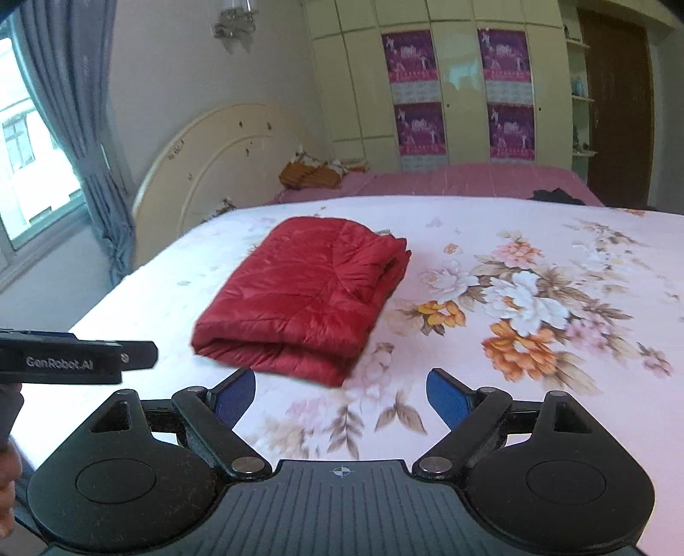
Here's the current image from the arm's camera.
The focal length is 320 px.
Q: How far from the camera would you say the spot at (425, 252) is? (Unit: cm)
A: Relative to the camera, the spot at (425, 252) sits at a depth of 54.1 centimeters.
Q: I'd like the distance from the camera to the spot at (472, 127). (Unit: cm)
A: The camera's distance to the spot at (472, 127) comes out to 206.9 centimeters.
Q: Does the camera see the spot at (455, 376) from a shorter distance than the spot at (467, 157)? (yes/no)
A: Yes
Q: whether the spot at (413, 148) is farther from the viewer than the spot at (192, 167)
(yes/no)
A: Yes
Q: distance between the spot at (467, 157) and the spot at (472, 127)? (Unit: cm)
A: Straight-line distance, the spot at (467, 157) to the spot at (472, 127): 25.5 centimeters.
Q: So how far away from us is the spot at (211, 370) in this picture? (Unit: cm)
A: The camera sees the spot at (211, 370) at a depth of 37.3 centimeters.
